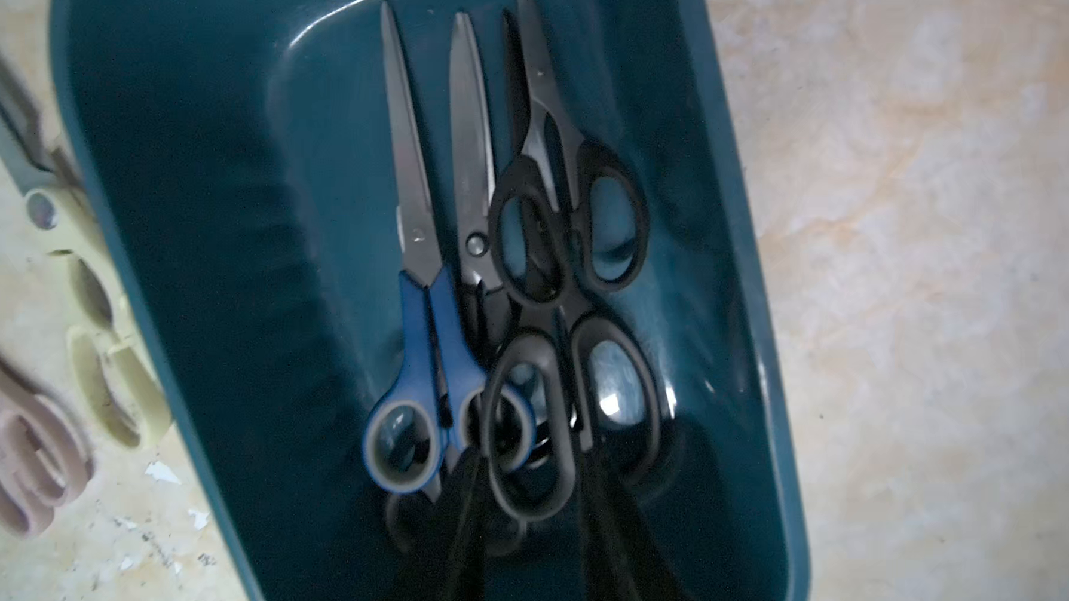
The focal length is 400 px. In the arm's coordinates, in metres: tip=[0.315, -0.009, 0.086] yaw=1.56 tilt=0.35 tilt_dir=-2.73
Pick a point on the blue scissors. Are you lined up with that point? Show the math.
Blue scissors: at (421, 421)
Where the gripper would land: (509, 473)
Gap right in the picture ≈ -0.044 m
Gap up in the picture ≈ -0.024 m (measured in the arm's xy plane; from this camera angle, the point appears above the landing spot)
Picture right, in the arm's axes = (cos(yaw), sin(yaw)) = (cos(1.56), sin(1.56)) = (0.011, 1.000)
Picture up, in the arm's axes = (-sin(yaw), cos(yaw)) = (-1.000, 0.011)
Move = gap right × picture right + gap up × picture up = -0.044 × (0.011, 1.000) + (-0.024) × (-1.000, 0.011) = (0.024, -0.044) m
New position = tip + move = (0.315, -0.009) + (0.024, -0.044) = (0.339, -0.053) m
Distance to move = √(0.024² + (-0.044)²) = 0.050 m
Lined up (within 0.02 m)? 0.050 ≥ 0.02, so no
